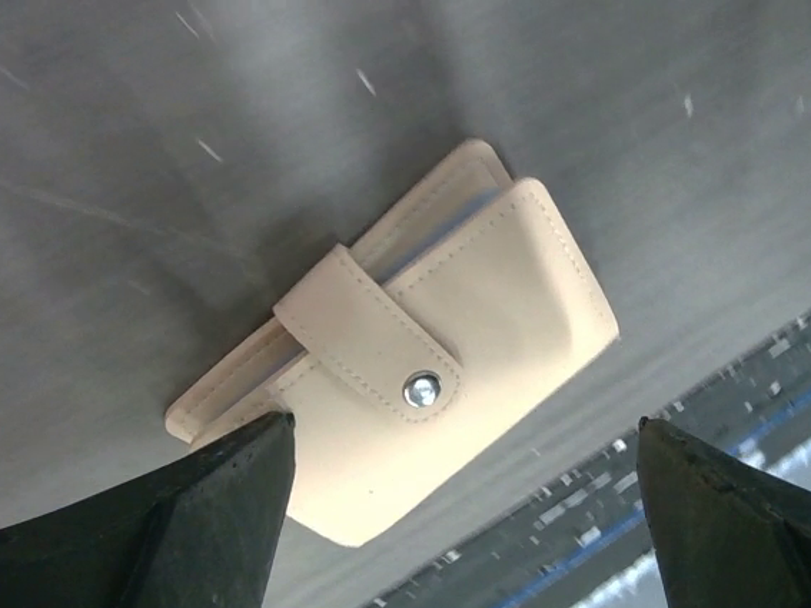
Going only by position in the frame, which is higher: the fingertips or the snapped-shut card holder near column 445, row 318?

the snapped-shut card holder near column 445, row 318

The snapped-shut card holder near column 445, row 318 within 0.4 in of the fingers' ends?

no

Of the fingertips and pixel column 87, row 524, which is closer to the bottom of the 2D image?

pixel column 87, row 524

